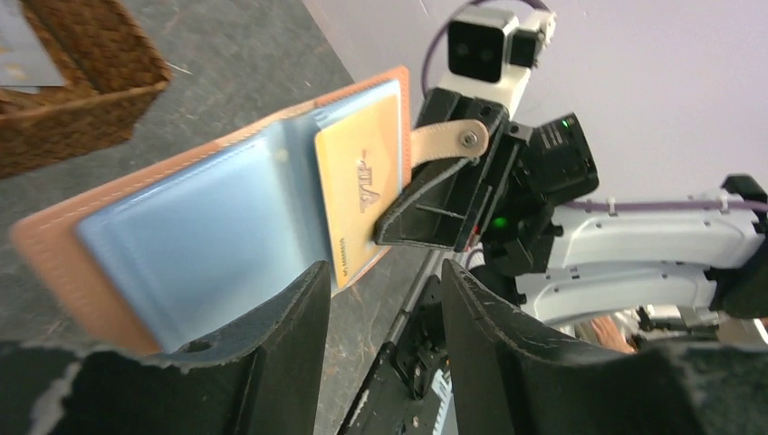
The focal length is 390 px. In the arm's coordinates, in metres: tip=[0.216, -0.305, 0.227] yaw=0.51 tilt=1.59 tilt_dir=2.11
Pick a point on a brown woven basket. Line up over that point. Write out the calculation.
Brown woven basket: pixel (62, 122)
Going straight down, the gripper lands at: (145, 392)
Gap right in the picture ~ -0.120 m
Gap up in the picture ~ 0.111 m
Picture right, in the arm's axes = (cos(yaw), sin(yaw)) = (cos(0.51), sin(0.51)) = (0.873, 0.488)
Picture up, in the arm's axes = (-sin(yaw), cos(yaw)) = (-0.488, 0.873)
Move = gap right * picture right + gap up * picture up = -0.120 * (0.873, 0.488) + 0.111 * (-0.488, 0.873) = (-0.159, 0.038) m
Goal = tip + move = (0.216, -0.305) + (-0.159, 0.038) = (0.057, -0.267) m
Length of the move = sqrt((-0.159)**2 + 0.038**2) = 0.163 m
Lined up to begin with (within 0.02 m)? 0.163 >= 0.02, so no
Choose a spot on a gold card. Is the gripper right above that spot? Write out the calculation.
Gold card: pixel (359, 147)
Going straight down, the gripper lands at: (145, 392)
Gap right in the picture ~ -0.019 m (as if seen from straight overhead; perspective puts the point's pixel right of the landing spot)
Gap up in the picture ~ 0.054 m
Picture right, in the arm's axes = (cos(yaw), sin(yaw)) = (cos(0.51), sin(0.51)) = (0.873, 0.488)
Picture up, in the arm's axes = (-sin(yaw), cos(yaw)) = (-0.488, 0.873)
Move = gap right * picture right + gap up * picture up = -0.019 * (0.873, 0.488) + 0.054 * (-0.488, 0.873) = (-0.043, 0.038) m
Goal = tip + move = (0.216, -0.305) + (-0.043, 0.038) = (0.173, -0.267) m
Length of the move = sqrt((-0.043)**2 + 0.038**2) = 0.057 m
Lined up (within 0.02 m)? 0.057 >= 0.02, so no
